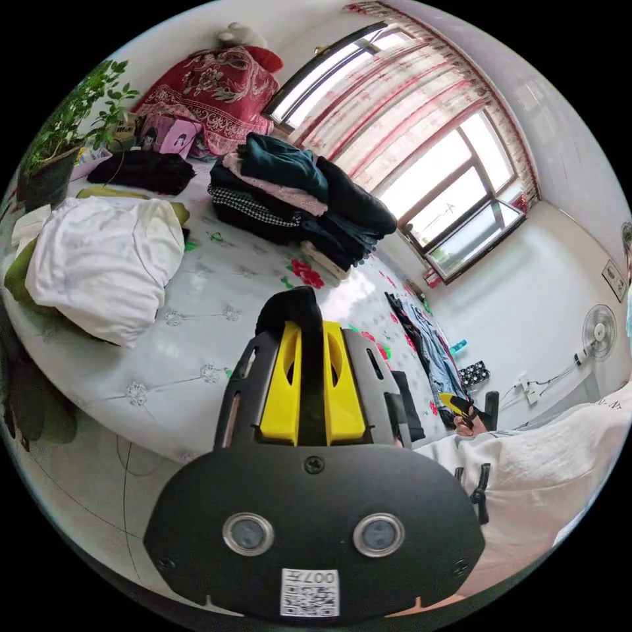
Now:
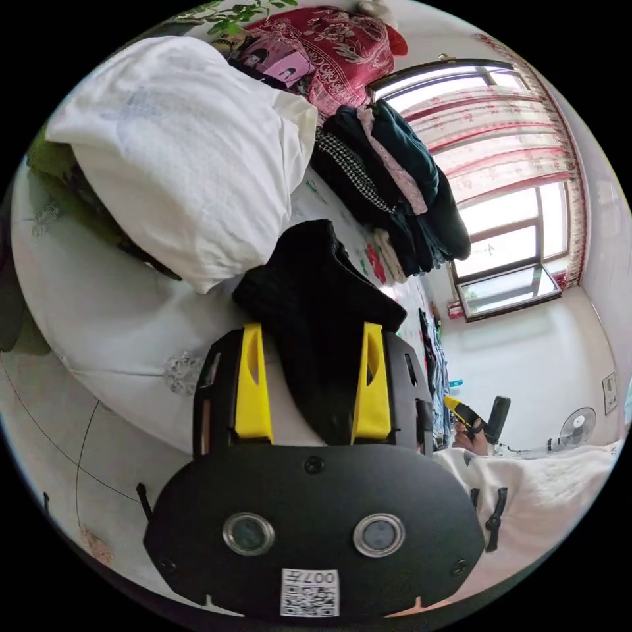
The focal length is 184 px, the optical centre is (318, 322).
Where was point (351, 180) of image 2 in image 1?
[250, 215]
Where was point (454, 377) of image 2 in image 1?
[456, 340]
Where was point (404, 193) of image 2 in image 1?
[294, 205]
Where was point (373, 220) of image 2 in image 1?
[293, 237]
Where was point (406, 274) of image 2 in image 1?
[345, 269]
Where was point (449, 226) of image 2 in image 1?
[362, 210]
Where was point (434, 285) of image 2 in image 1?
[402, 263]
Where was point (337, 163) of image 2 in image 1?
[233, 208]
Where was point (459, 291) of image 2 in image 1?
[428, 259]
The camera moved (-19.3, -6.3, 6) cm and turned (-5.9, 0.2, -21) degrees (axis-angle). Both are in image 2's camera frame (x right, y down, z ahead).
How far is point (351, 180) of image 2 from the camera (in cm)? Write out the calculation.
Same point in image 1: (250, 215)
Lens distortion: too large to triangulate
Estimated depth: about 48.9 cm
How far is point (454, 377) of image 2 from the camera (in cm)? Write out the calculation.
Same point in image 1: (456, 340)
Lens distortion: too large to triangulate
Estimated depth: about 214.1 cm
